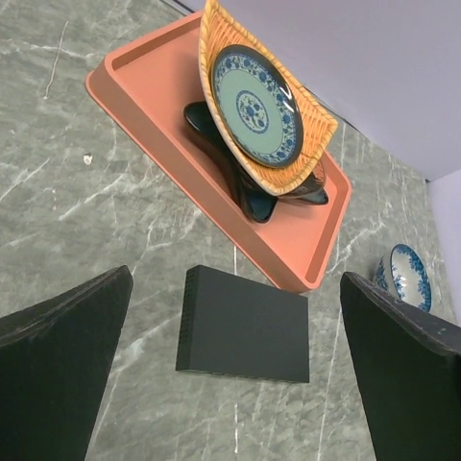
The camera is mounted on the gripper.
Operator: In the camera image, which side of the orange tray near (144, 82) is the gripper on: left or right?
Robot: Right
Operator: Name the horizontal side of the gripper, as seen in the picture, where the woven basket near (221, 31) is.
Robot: Left
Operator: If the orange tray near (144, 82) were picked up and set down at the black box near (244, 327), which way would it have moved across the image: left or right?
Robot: Right
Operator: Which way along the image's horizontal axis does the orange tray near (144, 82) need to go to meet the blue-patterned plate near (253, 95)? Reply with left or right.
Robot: Right
